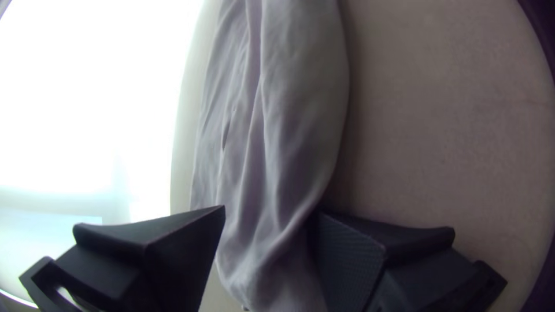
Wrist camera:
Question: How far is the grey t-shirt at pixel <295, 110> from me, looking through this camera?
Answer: about 9.4cm

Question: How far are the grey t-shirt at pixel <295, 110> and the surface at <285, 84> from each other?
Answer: about 1.5cm

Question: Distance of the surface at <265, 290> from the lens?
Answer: about 9.7cm

